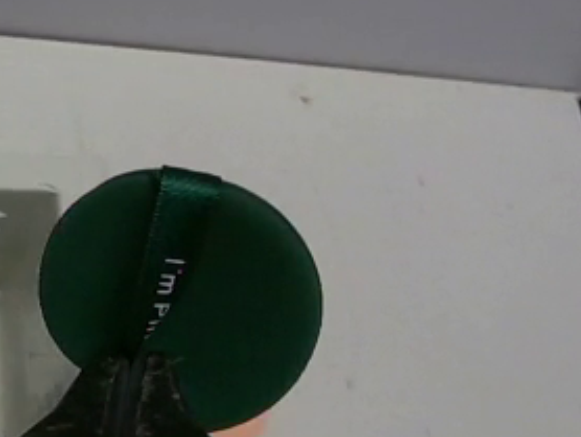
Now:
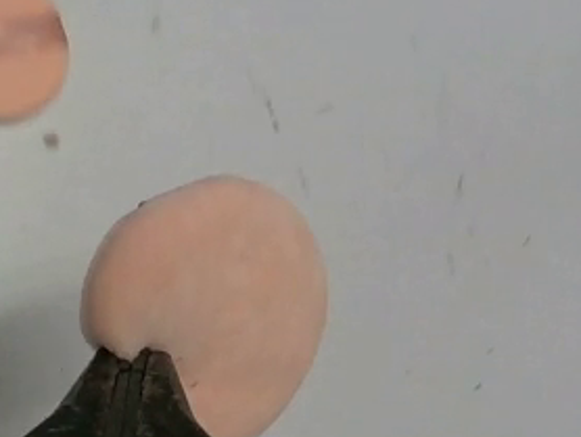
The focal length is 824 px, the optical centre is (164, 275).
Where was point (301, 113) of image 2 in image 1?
out of view
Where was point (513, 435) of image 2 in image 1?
out of view
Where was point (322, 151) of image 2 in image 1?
out of view
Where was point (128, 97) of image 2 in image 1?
out of view
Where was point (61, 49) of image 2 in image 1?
hidden
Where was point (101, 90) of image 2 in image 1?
out of view
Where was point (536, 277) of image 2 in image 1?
out of view
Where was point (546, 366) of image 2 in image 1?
out of view
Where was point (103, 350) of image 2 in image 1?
on the gripper
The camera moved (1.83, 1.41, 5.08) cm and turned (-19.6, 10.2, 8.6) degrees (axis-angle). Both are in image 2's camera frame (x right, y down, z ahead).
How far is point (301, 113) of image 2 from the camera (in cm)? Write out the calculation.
In image 1: out of view, so can't triangulate
Estimated depth ~ 39.4 cm
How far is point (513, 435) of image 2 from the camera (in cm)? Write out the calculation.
In image 1: out of view, so can't triangulate
Estimated depth ~ 45.4 cm
